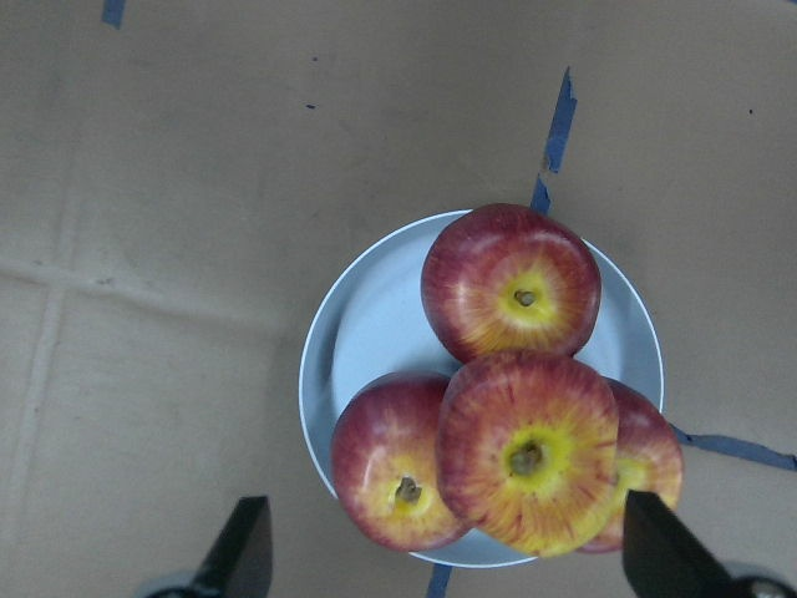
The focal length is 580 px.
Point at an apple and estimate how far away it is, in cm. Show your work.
Position in the image: (511, 280)
Edge pixels: (422, 286), (599, 274)
Size in pixels = √((599 - 422)² + (286 - 274)²) = 177 px
Real size ≈ 7.5 cm
Depth = focal length × real size / size in pixels = 580 × 7.5 / 177 = 24.6 cm
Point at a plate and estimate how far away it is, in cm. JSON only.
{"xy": [369, 333], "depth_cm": 30.4}
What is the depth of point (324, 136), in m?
0.300
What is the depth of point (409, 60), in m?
0.297
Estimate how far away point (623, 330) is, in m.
0.301
